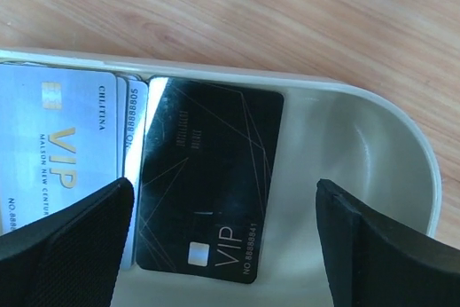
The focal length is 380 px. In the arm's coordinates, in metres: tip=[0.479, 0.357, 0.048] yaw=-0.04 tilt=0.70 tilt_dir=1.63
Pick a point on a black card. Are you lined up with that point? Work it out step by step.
Black card: pixel (213, 122)
Where the gripper would land, going straight down: (226, 180)
Offset right in the image ≈ -0.005 m
Offset up in the image ≈ 0.025 m
Image right, in the arm's axes = (cos(yaw), sin(yaw)) = (cos(-0.04), sin(-0.04)) = (0.999, -0.040)
Image up, in the arm's axes = (-sin(yaw), cos(yaw)) = (0.040, 0.999)
Move = offset right · image right + offset up · image up = -0.005 · (0.999, -0.040) + 0.025 · (0.040, 0.999) = (-0.004, 0.025) m
Target = tip + move = (0.479, 0.357) + (-0.004, 0.025) = (0.475, 0.382) m
Distance to move = √((-0.004)² + 0.025²) = 0.025 m
Lined up (within 0.02 m)? 0.025 ≥ 0.02, so no
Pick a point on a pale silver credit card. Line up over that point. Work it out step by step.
Pale silver credit card: pixel (58, 117)
Where the gripper would land, going straight down: (226, 180)
Offset right in the image ≈ -0.071 m
Offset up in the image ≈ 0.026 m
Image right, in the arm's axes = (cos(yaw), sin(yaw)) = (cos(-0.04), sin(-0.04)) = (0.999, -0.040)
Image up, in the arm's axes = (-sin(yaw), cos(yaw)) = (0.040, 0.999)
Move = offset right · image right + offset up · image up = -0.071 · (0.999, -0.040) + 0.026 · (0.040, 0.999) = (-0.070, 0.029) m
Target = tip + move = (0.479, 0.357) + (-0.070, 0.029) = (0.409, 0.386) m
Distance to move = √((-0.070)² + 0.029²) = 0.076 m
Already lined up (within 0.02 m)? 0.076 ≥ 0.02, so no
